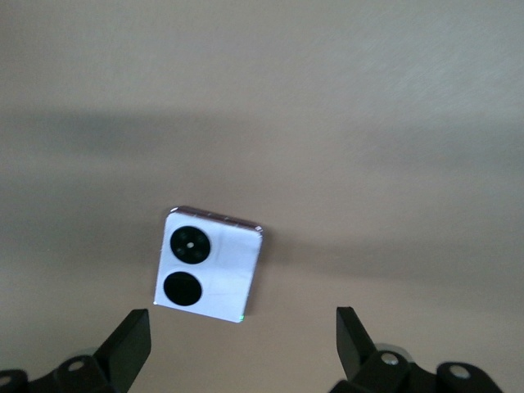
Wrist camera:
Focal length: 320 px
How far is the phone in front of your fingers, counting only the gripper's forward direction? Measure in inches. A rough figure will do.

Approximately 3 in.

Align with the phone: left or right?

Left.

